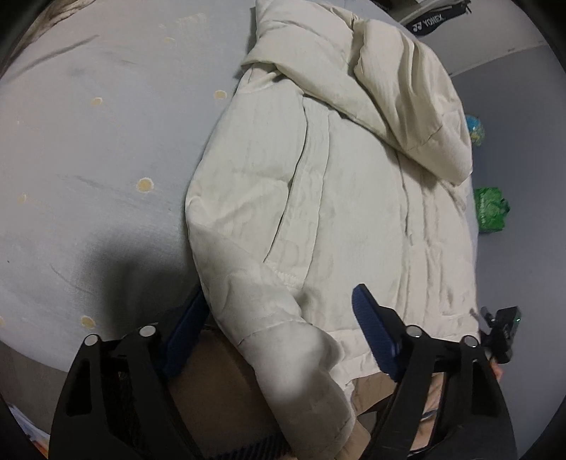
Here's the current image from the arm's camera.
farther from camera (the spot at pixel (174, 258) vs the spot at pixel (358, 162))	The spot at pixel (358, 162)
depth order the spot at pixel (148, 166) vs the spot at pixel (379, 283) - farther	The spot at pixel (379, 283)
the spot at pixel (423, 111) depth value	19.5cm
lens-to-spot at pixel (310, 123) distance	18.7cm
